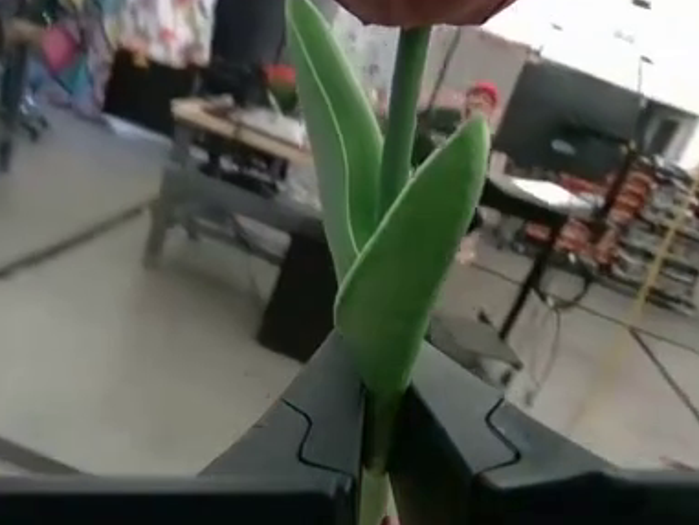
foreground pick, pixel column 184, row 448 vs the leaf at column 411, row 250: leaf at column 411, row 250
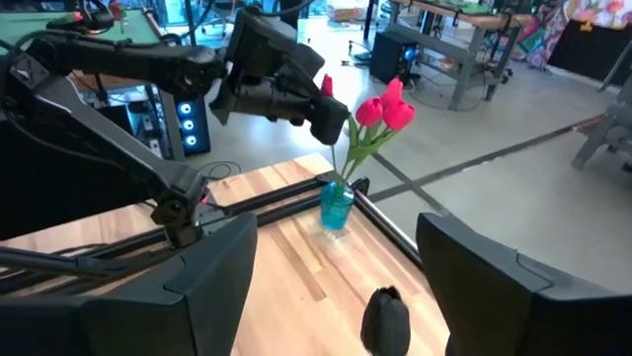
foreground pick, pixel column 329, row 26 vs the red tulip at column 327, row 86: red tulip at column 327, row 86
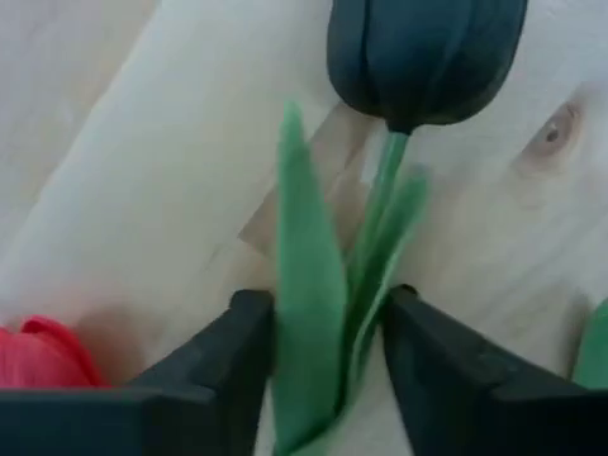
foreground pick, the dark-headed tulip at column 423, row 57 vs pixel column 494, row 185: dark-headed tulip at column 423, row 57
